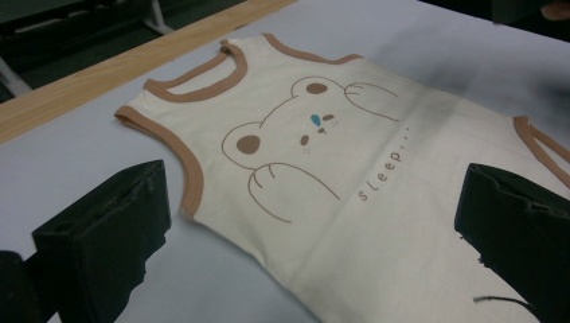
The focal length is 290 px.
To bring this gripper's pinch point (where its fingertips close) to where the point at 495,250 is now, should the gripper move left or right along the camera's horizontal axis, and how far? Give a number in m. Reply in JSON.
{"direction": "right", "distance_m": 0.044}

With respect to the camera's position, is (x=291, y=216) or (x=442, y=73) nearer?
(x=291, y=216)

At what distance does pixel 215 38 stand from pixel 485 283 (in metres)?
0.431

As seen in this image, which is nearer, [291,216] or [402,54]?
[291,216]

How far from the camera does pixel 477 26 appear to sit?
444 millimetres

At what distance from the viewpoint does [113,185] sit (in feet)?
0.233

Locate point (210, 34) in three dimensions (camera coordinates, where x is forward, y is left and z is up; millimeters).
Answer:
(443, 114, 194)

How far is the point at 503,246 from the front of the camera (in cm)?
7.1

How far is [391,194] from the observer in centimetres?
23.1

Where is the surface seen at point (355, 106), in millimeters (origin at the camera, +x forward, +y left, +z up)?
(302, -73, 57)

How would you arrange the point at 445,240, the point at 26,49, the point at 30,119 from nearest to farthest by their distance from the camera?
the point at 445,240 → the point at 30,119 → the point at 26,49

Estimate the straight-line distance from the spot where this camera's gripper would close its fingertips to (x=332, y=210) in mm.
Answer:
113

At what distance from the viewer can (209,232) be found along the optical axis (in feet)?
0.673

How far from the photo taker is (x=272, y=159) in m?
0.251

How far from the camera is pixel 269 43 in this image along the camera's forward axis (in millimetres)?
373

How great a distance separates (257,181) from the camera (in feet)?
0.772

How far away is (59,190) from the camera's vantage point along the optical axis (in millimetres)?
224

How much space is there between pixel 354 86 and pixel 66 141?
0.288 m

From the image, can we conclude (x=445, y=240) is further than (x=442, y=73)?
No

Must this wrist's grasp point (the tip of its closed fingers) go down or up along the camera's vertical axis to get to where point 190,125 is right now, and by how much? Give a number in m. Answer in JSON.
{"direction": "up", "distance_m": 0.041}

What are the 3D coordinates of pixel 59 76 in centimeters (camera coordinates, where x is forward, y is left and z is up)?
(135.2, 105.3, 40.1)

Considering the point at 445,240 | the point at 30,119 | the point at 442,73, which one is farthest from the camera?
the point at 442,73

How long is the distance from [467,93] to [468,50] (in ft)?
0.353

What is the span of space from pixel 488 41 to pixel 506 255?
46.1 cm

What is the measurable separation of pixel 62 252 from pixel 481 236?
9.7cm

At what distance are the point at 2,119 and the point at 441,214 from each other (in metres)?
0.432

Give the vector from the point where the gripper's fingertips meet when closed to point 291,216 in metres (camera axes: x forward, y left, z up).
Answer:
(0.102, 0.005, -0.032)
